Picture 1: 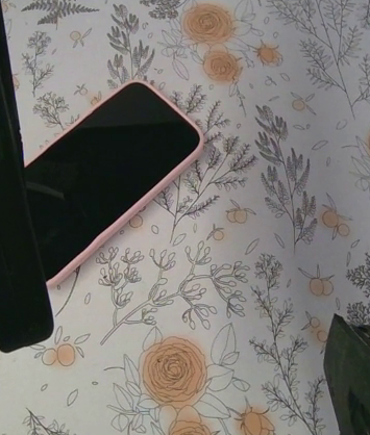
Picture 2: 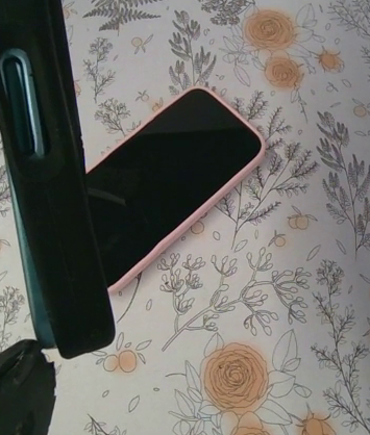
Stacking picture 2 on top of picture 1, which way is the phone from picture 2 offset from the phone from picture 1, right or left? Right.
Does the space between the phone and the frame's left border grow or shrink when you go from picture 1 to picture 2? Grow.
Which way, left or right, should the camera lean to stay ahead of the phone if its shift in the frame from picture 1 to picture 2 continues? Right.
